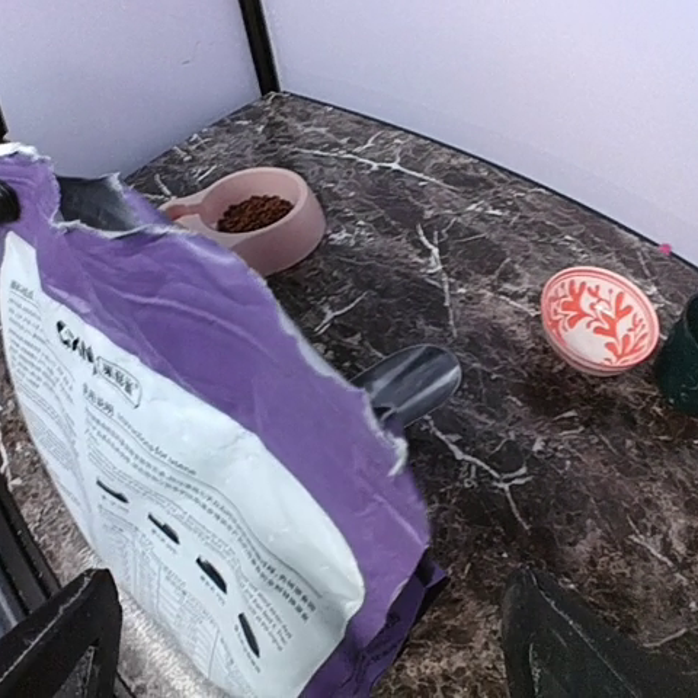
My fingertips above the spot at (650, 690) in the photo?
yes
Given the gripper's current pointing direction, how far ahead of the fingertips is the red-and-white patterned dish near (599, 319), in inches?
approximately 13.3in
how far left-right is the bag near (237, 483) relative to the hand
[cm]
2.0cm left
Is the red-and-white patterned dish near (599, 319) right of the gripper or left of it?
right
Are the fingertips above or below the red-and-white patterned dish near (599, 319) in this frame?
below
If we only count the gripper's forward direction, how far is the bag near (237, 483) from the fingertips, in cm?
approximately 4.4cm
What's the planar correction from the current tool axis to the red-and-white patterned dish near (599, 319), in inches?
11.0in right, 2.7in down
